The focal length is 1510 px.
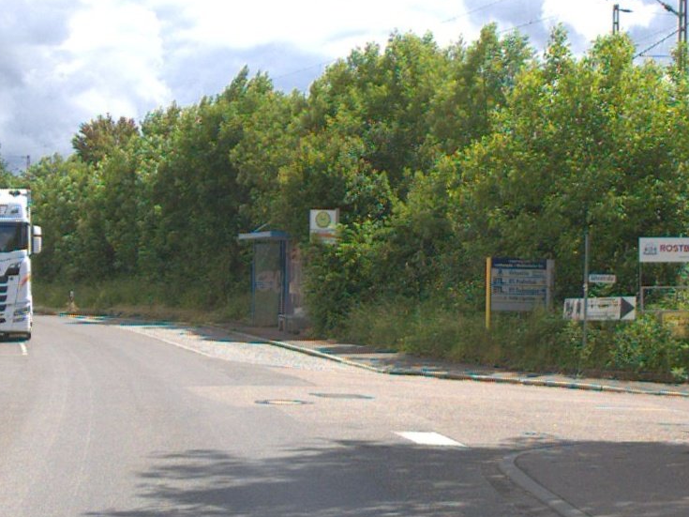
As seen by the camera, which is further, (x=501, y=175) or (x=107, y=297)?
(x=107, y=297)

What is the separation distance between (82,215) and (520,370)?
50852 millimetres

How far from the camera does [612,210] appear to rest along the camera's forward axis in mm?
31166

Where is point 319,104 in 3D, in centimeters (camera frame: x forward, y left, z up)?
(4641, 80, 448)

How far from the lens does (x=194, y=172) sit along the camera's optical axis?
60482mm

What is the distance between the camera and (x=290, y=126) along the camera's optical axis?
53757 millimetres

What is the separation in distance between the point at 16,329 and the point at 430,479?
2979 cm

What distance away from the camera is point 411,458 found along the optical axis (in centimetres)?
1330

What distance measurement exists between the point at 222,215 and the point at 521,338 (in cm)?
2840

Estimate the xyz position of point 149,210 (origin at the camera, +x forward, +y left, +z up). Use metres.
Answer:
(70.42, 9.13, 2.13)

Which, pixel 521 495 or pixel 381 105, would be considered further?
pixel 381 105

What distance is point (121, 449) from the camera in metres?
13.9

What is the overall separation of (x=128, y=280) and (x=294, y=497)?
209ft

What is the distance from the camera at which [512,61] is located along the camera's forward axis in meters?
38.3

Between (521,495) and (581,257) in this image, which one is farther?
(581,257)

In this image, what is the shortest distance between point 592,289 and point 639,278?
0.97 meters

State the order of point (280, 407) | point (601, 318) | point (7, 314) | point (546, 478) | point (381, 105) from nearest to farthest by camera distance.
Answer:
1. point (546, 478)
2. point (280, 407)
3. point (601, 318)
4. point (7, 314)
5. point (381, 105)

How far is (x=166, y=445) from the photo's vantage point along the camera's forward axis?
14.3 meters

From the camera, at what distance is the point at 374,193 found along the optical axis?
1681 inches

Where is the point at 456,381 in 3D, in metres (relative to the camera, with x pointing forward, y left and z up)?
(26.68, -1.95, -2.05)

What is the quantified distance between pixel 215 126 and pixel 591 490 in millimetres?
48254

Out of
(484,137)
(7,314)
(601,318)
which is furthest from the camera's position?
(7,314)

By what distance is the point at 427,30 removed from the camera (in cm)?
4793
